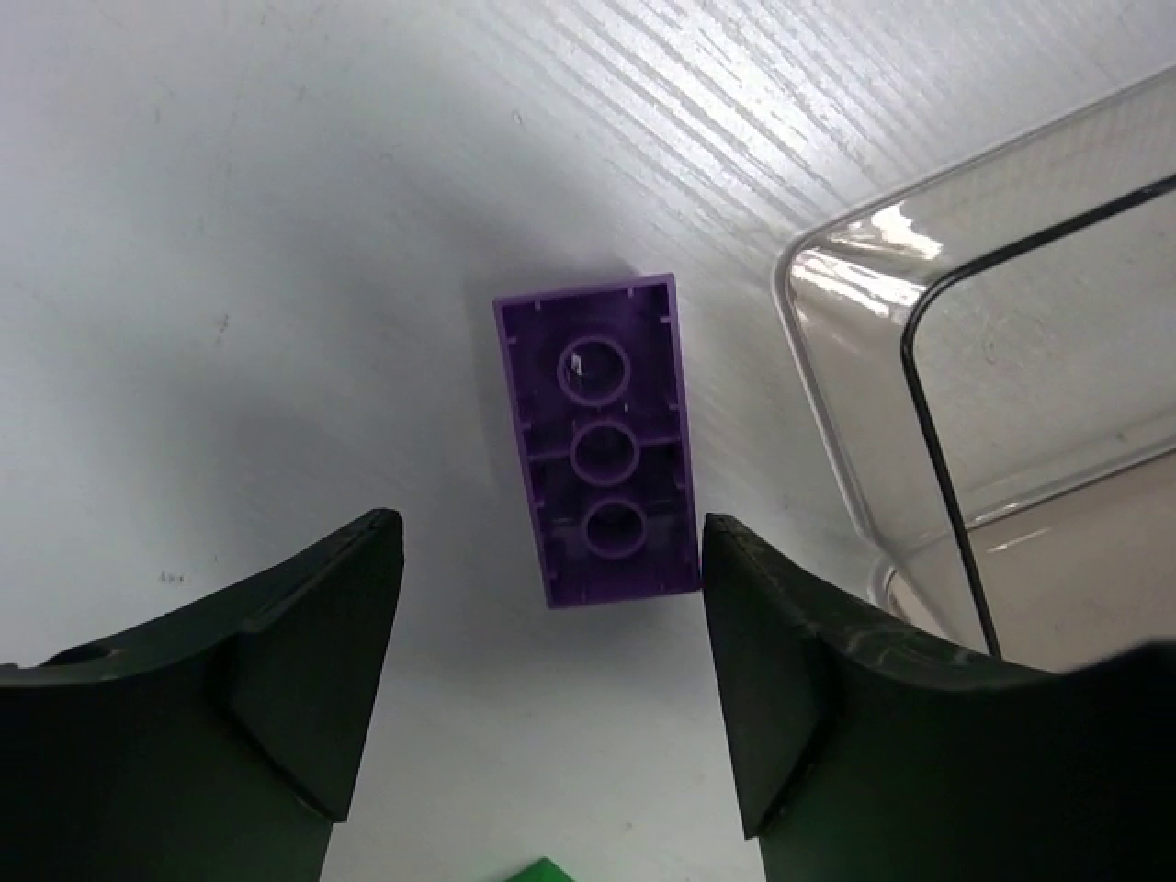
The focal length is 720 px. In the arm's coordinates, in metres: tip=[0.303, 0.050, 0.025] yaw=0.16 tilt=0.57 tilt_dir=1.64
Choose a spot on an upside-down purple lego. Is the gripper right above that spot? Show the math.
Upside-down purple lego: at (598, 441)
Spot straight below the gripper: (548, 529)
Error right in the picture ≈ 0.010 m
Error up in the picture ≈ 0.020 m
Picture right, in the arm's axes = (cos(yaw), sin(yaw)) = (cos(0.16), sin(0.16)) = (0.987, 0.159)
Picture up, in the arm's axes = (-sin(yaw), cos(yaw)) = (-0.159, 0.987)
Move = error right * picture right + error up * picture up = 0.010 * (0.987, 0.159) + 0.020 * (-0.159, 0.987) = (0.007, 0.021) m
Target = tip + move = (0.303, 0.050) + (0.007, 0.021) = (0.310, 0.071) m
Length of the move = sqrt(0.007^2 + 0.021^2) = 0.022 m
Lined up (within 0.02 m)? 0.022 >= 0.02, so no
